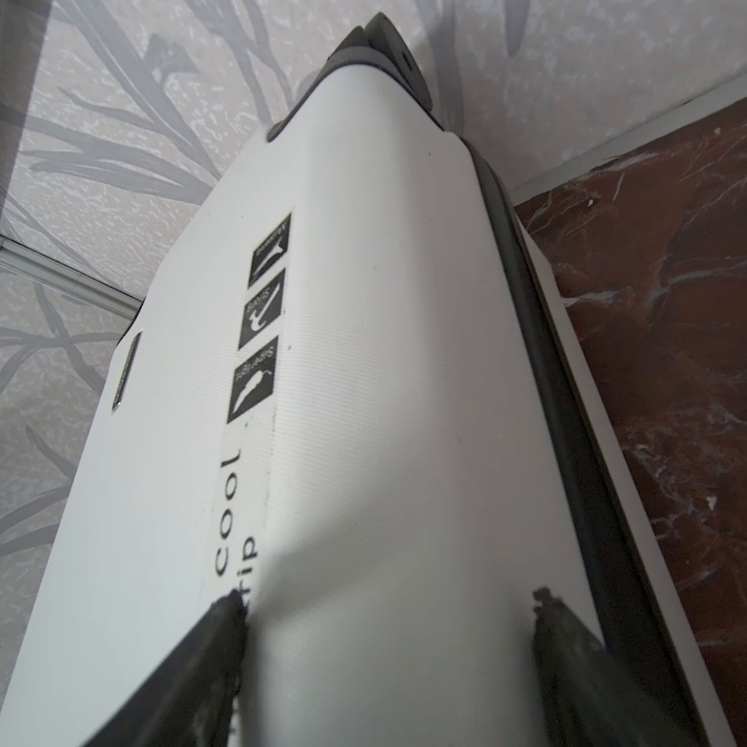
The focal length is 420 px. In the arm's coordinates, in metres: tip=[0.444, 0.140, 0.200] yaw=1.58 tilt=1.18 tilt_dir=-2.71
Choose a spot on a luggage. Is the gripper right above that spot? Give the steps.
Luggage: at (350, 421)
Where the gripper would land: (377, 617)
Gap right in the picture ≈ 0.004 m
Gap up in the picture ≈ 0.039 m
Picture right, in the arm's axes = (cos(yaw), sin(yaw)) = (cos(1.58), sin(1.58)) = (-0.009, 1.000)
Picture up, in the arm's axes = (-sin(yaw), cos(yaw)) = (-1.000, -0.009)
Move = gap right · picture right + gap up · picture up = 0.004 · (-0.009, 1.000) + 0.039 · (-1.000, -0.009) = (-0.039, 0.004) m
Goal = tip + move = (0.444, 0.140) + (-0.039, 0.004) = (0.405, 0.144) m
Distance to move = √((-0.039)² + 0.004²) = 0.039 m
Lined up (within 0.02 m)? 0.039 ≥ 0.02, so no
